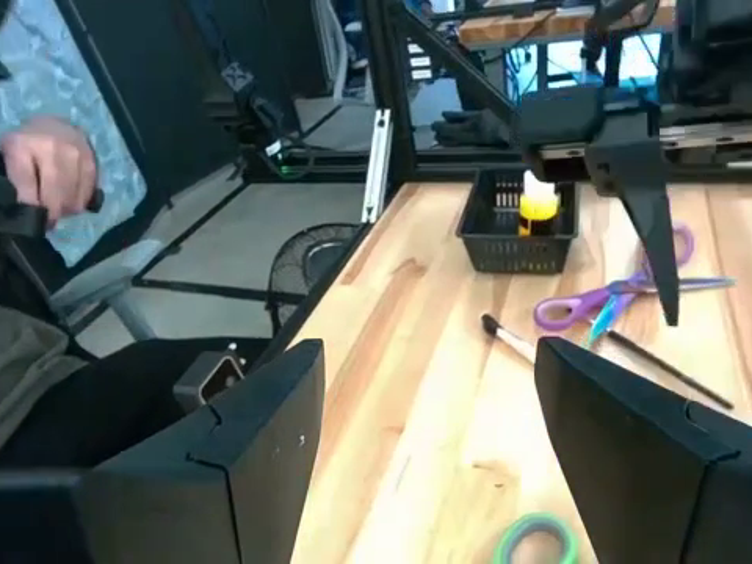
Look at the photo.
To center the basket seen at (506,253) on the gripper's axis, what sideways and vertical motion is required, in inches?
It's 3.8 inches right and 3.7 inches down.
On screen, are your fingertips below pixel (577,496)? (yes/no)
No.
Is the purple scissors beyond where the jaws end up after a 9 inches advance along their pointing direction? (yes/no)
yes
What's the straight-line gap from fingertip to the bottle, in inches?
Distance is 15.0 inches.
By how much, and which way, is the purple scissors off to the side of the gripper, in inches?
6.9 inches right, roughly.
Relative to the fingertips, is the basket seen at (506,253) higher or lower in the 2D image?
In the 2D image, the basket seen at (506,253) appears higher than the fingertips.
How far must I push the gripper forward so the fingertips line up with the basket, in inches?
Roughly 14.6 inches ahead of the tips.
